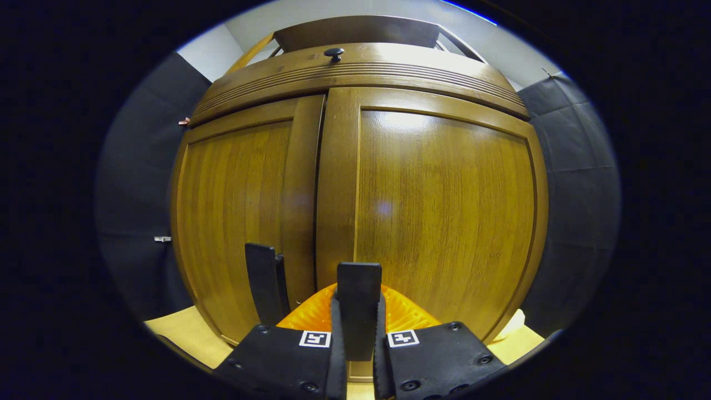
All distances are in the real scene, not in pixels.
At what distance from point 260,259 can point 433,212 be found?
15.7 centimetres

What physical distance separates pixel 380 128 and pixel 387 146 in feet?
0.072

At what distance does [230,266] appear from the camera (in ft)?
0.550

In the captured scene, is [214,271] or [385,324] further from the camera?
[214,271]

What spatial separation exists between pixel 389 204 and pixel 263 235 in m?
0.131

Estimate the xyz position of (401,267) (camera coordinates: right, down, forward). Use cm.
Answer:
(4.0, 6.4, 14.7)

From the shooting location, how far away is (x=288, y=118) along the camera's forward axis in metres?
0.165

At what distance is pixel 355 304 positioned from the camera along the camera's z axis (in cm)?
9.9

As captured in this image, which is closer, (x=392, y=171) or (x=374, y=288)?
(x=374, y=288)

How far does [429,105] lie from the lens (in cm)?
14.3

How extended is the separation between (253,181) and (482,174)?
9.32 inches

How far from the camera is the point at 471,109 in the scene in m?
0.138

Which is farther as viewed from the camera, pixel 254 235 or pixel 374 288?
pixel 254 235

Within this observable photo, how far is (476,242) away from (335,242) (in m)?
0.134

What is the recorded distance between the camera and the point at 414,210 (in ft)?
0.480

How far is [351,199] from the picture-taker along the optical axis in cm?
14.9

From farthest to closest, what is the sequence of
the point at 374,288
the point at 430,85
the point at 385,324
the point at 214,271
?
1. the point at 214,271
2. the point at 430,85
3. the point at 374,288
4. the point at 385,324

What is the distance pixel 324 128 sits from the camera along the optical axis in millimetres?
153

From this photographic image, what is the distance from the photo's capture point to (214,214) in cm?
16.9

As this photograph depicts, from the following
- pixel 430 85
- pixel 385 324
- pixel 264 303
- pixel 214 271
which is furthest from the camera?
pixel 214 271

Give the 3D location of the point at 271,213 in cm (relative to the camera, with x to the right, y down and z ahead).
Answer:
(-8.5, 1.0, 16.4)

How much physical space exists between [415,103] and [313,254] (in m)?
0.196

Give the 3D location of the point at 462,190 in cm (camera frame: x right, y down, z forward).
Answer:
(9.8, -1.4, 14.2)
